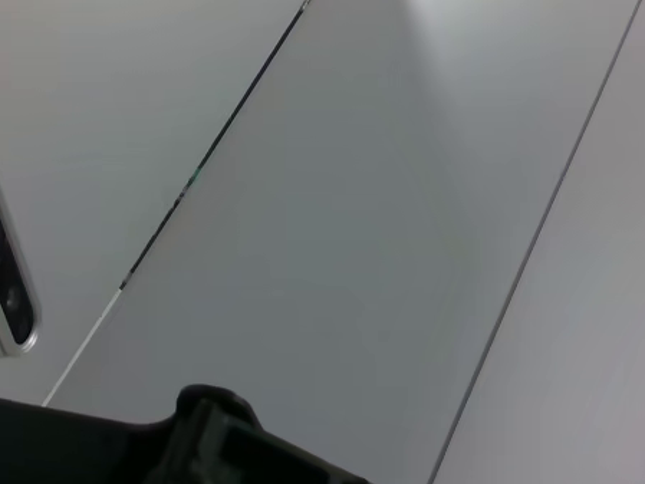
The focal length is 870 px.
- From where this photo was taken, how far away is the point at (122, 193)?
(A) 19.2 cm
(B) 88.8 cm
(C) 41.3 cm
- B
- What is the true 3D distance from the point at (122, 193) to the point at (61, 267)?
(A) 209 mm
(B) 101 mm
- B
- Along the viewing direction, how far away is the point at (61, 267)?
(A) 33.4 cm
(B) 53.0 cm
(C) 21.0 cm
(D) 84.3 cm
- D
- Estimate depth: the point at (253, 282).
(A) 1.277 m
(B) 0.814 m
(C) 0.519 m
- B
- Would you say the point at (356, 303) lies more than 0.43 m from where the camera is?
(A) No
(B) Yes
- B
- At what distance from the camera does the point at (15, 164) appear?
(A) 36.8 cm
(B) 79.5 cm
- B
